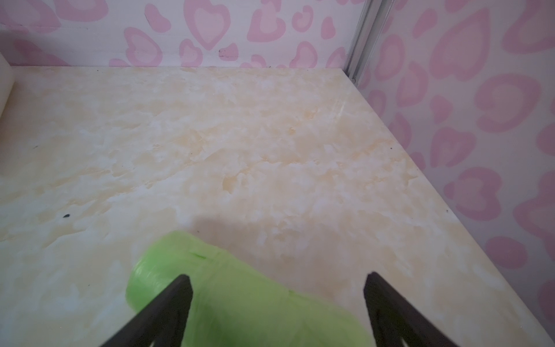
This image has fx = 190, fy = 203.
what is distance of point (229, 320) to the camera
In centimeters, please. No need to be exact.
10 cm.
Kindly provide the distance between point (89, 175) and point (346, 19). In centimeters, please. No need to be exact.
46 cm.
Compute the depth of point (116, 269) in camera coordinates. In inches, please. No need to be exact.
6 in.
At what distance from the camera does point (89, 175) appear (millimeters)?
196 mm.
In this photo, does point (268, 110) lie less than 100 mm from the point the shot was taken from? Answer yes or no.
No.
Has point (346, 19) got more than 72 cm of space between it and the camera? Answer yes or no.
No.
